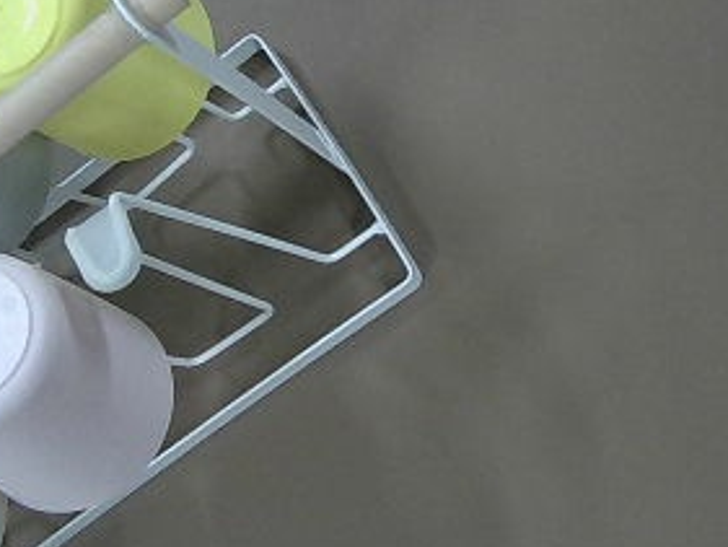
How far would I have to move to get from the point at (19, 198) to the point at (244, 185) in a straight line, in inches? 4.2in
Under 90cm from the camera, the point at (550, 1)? Yep
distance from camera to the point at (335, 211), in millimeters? 500mm
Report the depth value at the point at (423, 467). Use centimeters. 47.3cm
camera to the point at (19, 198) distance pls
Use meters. 0.437m
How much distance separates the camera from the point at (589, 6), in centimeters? 48.0cm
